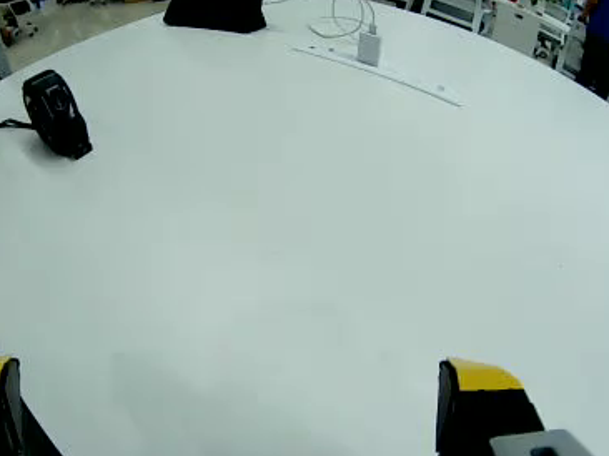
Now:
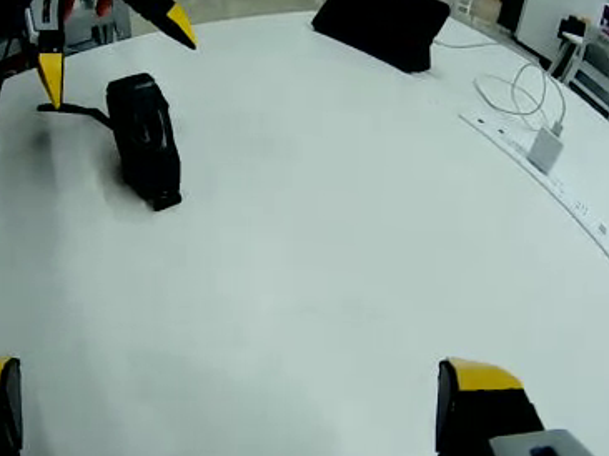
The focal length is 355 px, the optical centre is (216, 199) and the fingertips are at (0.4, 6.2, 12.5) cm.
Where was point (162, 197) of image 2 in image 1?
[78, 149]
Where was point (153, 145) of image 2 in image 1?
[65, 113]
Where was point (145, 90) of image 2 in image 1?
[50, 78]
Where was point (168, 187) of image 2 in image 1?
[81, 141]
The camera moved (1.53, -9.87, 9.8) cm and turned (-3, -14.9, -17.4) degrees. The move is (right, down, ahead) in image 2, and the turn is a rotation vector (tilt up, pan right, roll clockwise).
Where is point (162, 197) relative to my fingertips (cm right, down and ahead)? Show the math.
In image 1: (78, 149)
Lens distortion: too large to triangulate
Depth ≈ 28.1 cm
Right of the camera = (x - centre x) · depth / focal length = (162 - 216) · 28.1 / 355 = -4.3 cm
Down from the camera = (y - centre y) · depth / focal length = (197 - 199) · 28.1 / 355 = -0.2 cm
Offset = (right, down, depth) - fingertips = (-4.3, -0.2, 28.1) - (0.4, 6.2, 12.5) = (-4.7, -6.4, 15.6) cm
Would closing now pinch that exact spot? no
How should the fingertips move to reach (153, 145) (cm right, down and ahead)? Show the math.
In image 1: (65, 113)
Lens distortion: too large to triangulate
Depth ≈ 26.4 cm
Right of the camera = (x - centre x) · depth / focal length = (153 - 216) · 26.4 / 355 = -4.7 cm
Down from the camera = (y - centre y) · depth / focal length = (145 - 199) · 26.4 / 355 = -4.0 cm
Offset = (right, down, depth) - fingertips = (-4.7, -4.0, 26.4) - (0.4, 6.2, 12.5) = (-5.1, -10.2, 13.9) cm
Would closing now pinch that exact spot? no
